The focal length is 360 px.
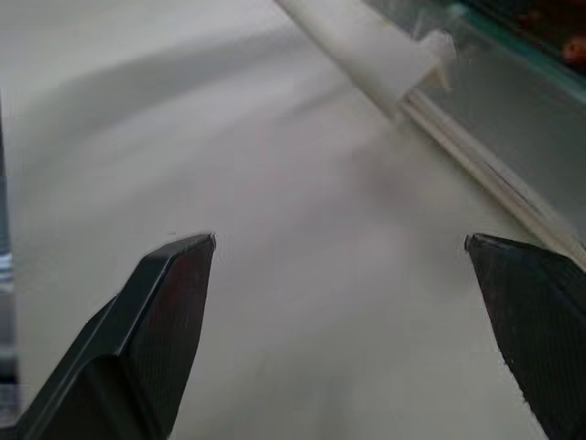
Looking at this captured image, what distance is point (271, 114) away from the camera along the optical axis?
12.22 inches

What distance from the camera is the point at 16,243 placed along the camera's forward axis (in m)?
0.24

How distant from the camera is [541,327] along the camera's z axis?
69 mm

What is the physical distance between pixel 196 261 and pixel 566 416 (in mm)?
78

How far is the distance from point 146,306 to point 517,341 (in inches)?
3.03

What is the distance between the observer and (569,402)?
64 millimetres

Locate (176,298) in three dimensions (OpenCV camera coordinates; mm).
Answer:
(-23, 16, 72)

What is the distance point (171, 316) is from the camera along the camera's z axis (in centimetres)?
7.0

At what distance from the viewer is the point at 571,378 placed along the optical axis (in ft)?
0.21

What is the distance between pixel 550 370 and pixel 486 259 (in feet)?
0.10

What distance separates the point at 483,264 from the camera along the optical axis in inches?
3.70

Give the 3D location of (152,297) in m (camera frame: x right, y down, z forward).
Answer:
(-0.024, 0.014, 0.064)

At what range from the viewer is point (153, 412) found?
63 mm

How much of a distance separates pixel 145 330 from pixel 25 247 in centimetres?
23.8

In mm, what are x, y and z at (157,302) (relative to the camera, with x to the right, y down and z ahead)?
(-24, 15, 65)

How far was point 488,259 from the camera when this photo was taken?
0.300ft
